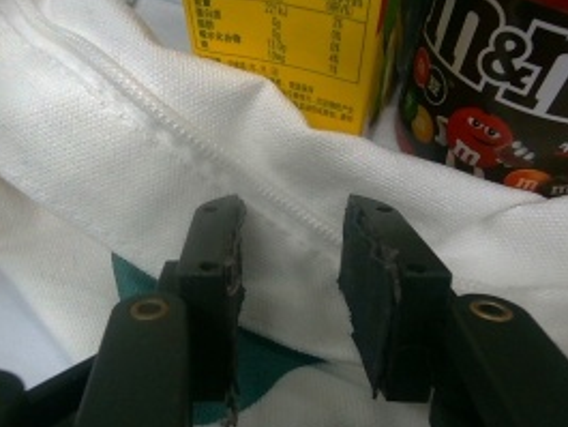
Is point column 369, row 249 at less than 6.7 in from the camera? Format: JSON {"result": true}
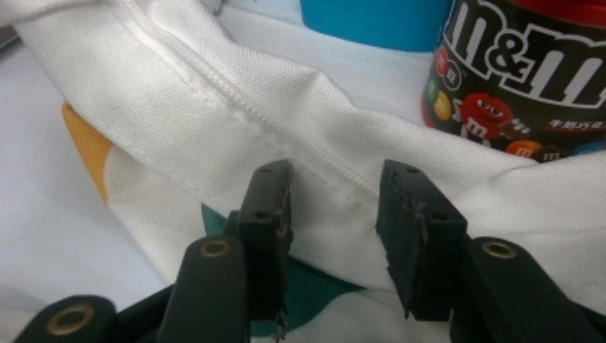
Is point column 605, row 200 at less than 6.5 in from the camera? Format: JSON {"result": true}
